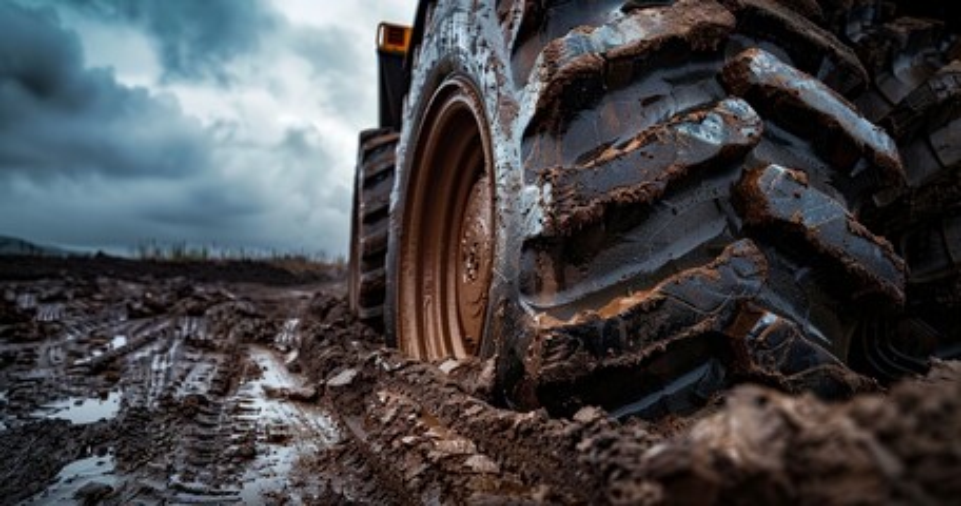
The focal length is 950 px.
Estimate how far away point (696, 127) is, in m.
1.52
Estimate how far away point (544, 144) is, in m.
1.55
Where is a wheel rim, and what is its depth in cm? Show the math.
Pixel: (447, 230)
Endpoints: (437, 357), (458, 81)
Span in the image = √((458 - 437)² + (357 - 81)²) = 277 px
True span ≈ 65.5 cm
Distance = focal length · true span / span in the image = 950 · 65.5 / 277 = 224.6 cm
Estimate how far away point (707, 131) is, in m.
1.52
